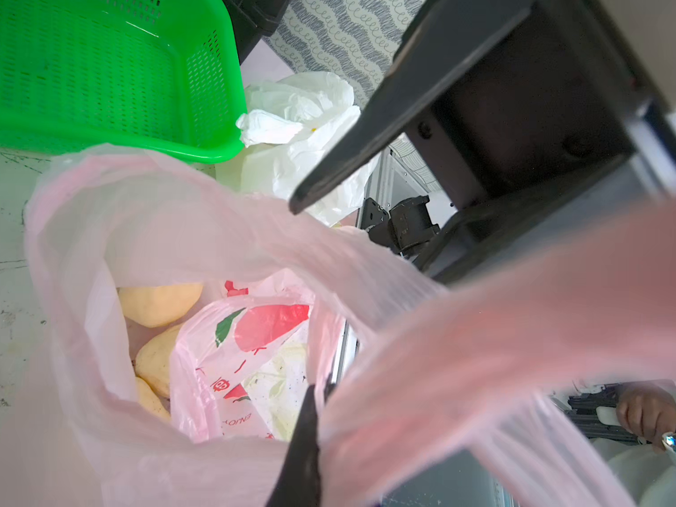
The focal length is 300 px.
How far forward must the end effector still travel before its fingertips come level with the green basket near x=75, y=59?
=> About 32.8 cm
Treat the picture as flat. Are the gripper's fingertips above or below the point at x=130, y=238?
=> Below
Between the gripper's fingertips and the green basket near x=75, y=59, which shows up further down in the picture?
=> The gripper's fingertips
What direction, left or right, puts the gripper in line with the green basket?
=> Left
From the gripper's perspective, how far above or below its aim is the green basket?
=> 9.7 cm up
